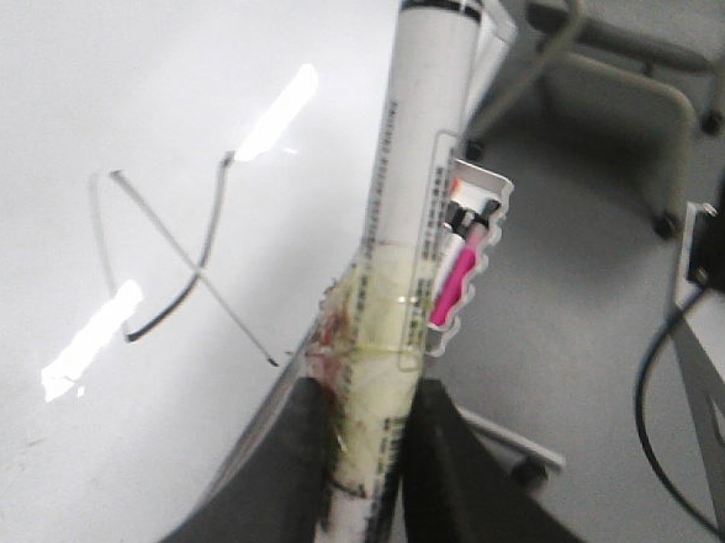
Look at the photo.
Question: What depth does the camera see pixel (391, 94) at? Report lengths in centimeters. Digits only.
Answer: 10.8

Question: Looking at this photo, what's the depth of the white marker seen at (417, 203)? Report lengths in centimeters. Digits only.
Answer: 10.7

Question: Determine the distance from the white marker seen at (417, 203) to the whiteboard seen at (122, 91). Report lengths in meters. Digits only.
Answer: 0.218

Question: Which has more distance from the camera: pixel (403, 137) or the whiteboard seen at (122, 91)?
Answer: whiteboard seen at (122, 91)

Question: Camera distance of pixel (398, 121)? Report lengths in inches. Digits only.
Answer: 4.2

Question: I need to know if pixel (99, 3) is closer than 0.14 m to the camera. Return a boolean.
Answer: false

